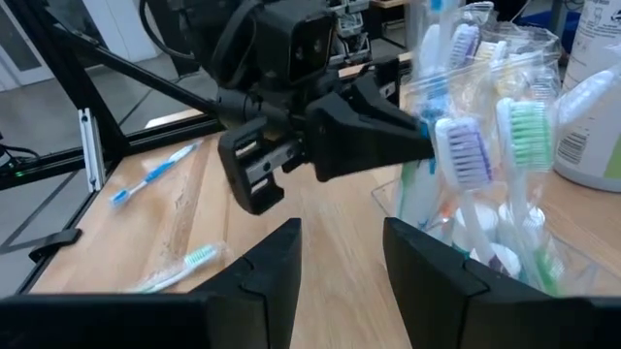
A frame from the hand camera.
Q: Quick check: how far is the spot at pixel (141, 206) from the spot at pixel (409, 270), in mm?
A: approx 458 mm
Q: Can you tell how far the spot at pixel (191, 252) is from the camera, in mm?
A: It's about 347 mm away.
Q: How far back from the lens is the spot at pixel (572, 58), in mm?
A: That's 282 mm.
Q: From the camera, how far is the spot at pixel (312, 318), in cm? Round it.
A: 25 cm or so.
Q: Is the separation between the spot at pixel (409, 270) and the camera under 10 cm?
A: Yes
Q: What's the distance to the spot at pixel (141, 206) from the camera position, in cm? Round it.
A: It's about 45 cm away.
